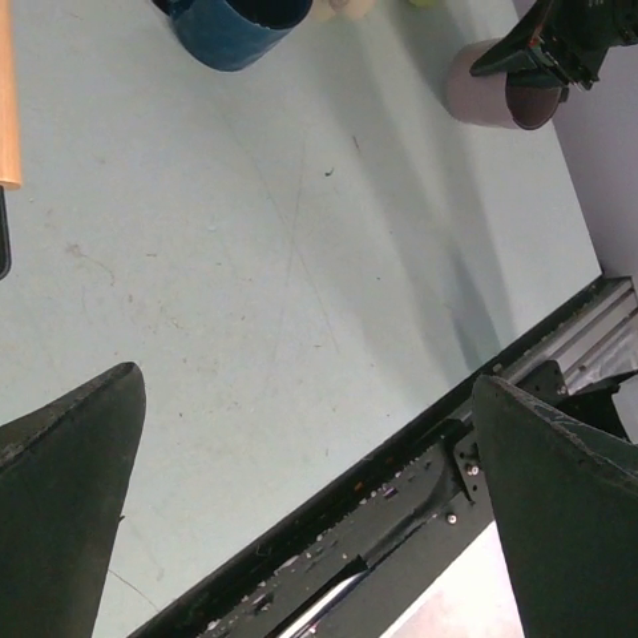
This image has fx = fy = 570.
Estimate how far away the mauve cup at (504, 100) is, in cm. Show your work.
Physical span ≈ 11.4 cm
Opposite edges: (452, 61), (539, 126)
Span in pixels = √((539 - 452)² + (126 - 61)²) = 109 px
Depth = focal length · physical span / span in pixels = 570 · 11.4 / 109 = 59.6 cm
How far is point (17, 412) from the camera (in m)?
0.38
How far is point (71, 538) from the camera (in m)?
0.11
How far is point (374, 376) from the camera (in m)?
0.54
